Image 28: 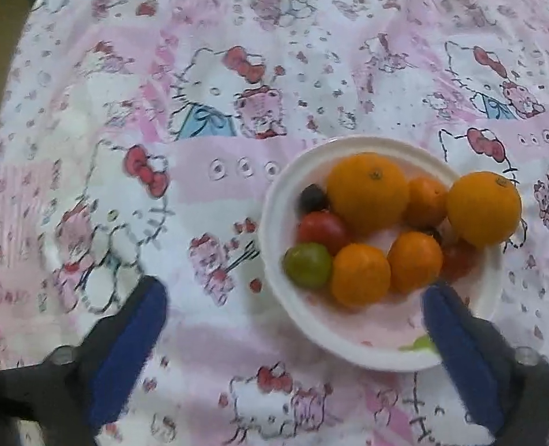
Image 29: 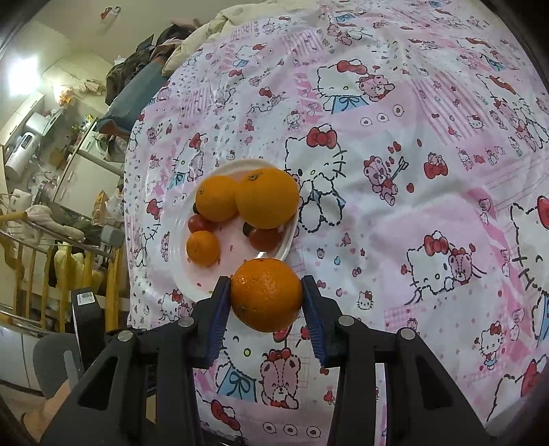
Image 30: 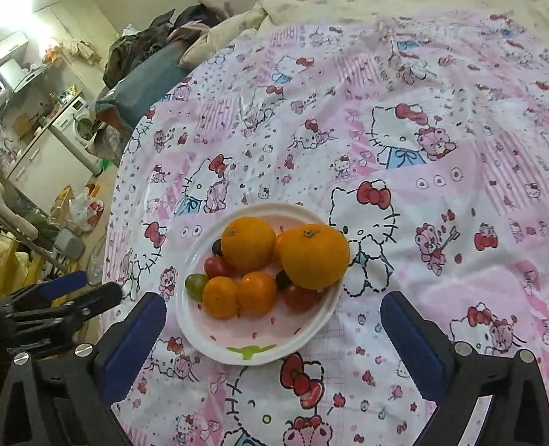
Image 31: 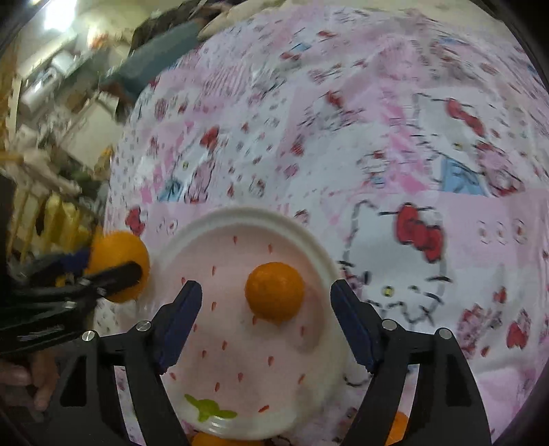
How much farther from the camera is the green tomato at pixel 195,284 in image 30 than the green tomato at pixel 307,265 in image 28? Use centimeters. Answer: 5.4
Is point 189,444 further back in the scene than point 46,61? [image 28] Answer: No
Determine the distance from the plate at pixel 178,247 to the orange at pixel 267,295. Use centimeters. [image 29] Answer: 23.2
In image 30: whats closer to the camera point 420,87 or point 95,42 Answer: point 420,87
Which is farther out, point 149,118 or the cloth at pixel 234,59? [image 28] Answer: cloth at pixel 234,59
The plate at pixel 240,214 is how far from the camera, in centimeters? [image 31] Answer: 18.4
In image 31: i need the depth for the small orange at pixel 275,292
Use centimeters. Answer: 13.2
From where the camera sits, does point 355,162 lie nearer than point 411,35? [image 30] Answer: Yes
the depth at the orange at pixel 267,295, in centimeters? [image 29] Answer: 9.8
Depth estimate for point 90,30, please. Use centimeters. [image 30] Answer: 195.1
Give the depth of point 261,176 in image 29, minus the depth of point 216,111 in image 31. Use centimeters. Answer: -12.7
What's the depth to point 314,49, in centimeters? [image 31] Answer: 25.6
